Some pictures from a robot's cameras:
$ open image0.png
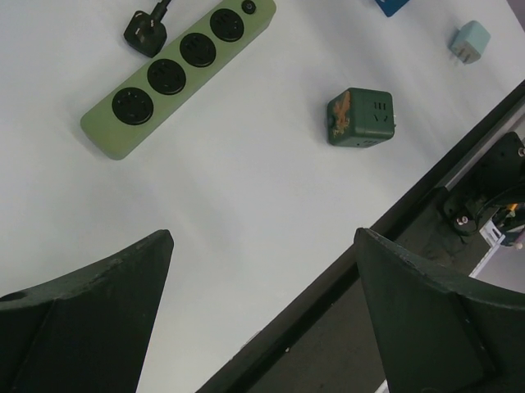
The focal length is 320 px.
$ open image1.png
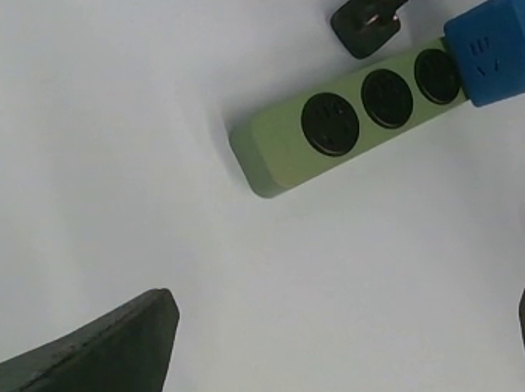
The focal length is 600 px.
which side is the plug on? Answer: Right
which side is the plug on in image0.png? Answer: Left
